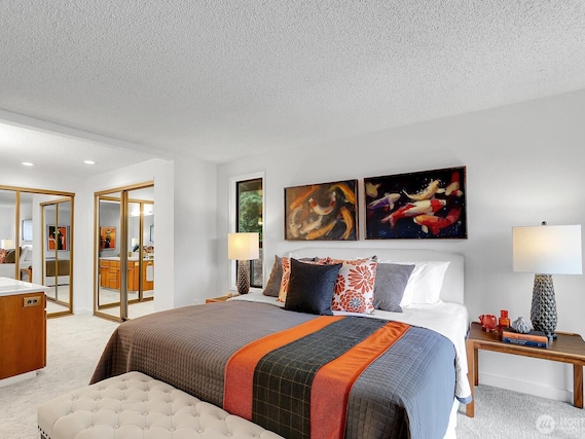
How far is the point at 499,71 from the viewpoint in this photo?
2160 millimetres

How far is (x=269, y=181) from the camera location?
425 cm

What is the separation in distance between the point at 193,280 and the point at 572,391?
4146mm

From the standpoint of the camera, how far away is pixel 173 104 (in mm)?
2718

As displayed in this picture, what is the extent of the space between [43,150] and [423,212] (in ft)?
14.9

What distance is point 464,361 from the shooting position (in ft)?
6.70

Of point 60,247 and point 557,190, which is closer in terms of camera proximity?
point 557,190

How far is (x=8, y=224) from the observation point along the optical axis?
16.2ft

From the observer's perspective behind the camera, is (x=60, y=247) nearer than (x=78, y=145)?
No

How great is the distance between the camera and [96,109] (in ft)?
9.23

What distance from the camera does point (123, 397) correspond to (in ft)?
5.52

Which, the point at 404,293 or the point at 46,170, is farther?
the point at 46,170

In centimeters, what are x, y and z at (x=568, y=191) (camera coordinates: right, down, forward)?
(220, -22, 245)

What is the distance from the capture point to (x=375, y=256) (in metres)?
3.06

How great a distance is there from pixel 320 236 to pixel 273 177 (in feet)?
3.54

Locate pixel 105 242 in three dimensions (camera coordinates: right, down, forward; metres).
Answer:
(-3.12, 0.38, 5.35)

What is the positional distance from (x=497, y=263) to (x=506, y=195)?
0.60 metres

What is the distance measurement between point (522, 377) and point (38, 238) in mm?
6854

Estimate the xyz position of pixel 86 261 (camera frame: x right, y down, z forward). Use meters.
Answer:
(-3.57, 0.73, 5.58)

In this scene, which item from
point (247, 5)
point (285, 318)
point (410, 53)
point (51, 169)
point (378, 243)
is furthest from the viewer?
point (51, 169)

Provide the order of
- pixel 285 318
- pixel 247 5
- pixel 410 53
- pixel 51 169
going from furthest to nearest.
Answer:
pixel 51 169
pixel 285 318
pixel 410 53
pixel 247 5

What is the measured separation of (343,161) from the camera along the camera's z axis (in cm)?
363

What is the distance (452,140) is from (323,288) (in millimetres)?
1880
